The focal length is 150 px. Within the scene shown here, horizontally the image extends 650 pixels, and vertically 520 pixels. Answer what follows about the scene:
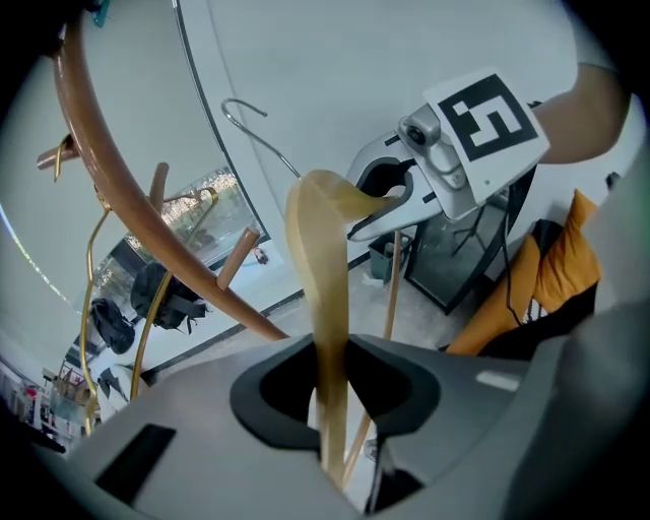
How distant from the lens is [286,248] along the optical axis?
2.597 feet

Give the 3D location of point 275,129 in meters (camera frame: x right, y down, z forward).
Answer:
(-0.186, -0.489, 0.455)

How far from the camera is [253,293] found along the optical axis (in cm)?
84.8

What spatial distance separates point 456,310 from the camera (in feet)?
2.590

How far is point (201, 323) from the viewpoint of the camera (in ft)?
2.444

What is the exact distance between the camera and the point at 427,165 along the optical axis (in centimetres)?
10.2

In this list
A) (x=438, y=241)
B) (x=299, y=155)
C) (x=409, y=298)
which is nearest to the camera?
(x=299, y=155)

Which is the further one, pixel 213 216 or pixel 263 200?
pixel 213 216

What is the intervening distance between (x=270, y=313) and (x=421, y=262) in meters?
1.075

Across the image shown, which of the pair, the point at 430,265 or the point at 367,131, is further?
the point at 430,265

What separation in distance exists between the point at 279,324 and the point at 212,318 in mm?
439

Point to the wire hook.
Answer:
(242, 127)

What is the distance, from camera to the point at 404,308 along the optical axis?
2.956 ft

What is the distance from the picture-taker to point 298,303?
1.079 m

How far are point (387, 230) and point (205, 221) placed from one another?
1.026 metres

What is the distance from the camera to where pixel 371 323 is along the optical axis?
35.07 inches

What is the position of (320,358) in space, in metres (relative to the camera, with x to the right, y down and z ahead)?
(-0.003, 0.065, 0.091)

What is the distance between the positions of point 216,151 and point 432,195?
0.829 meters
